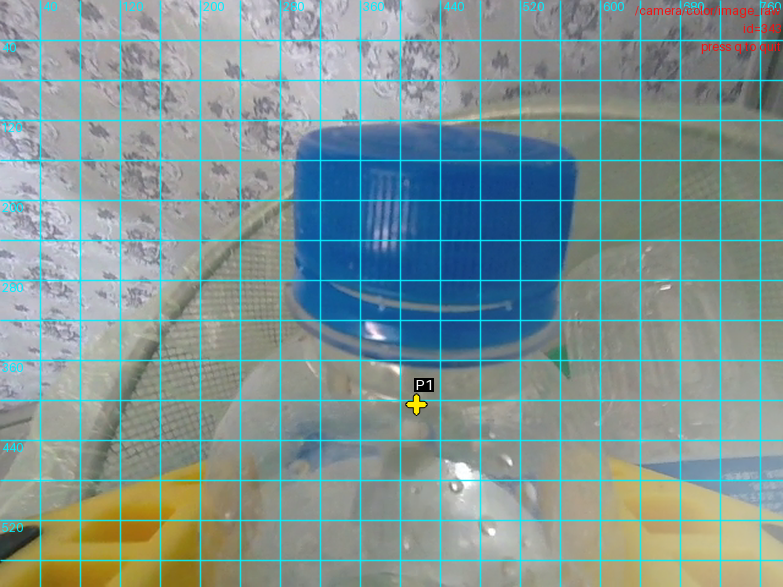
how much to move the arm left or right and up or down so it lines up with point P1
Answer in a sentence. Centering the claw on point P1 means moving it 0.003 m to the right and 0.024 m up.
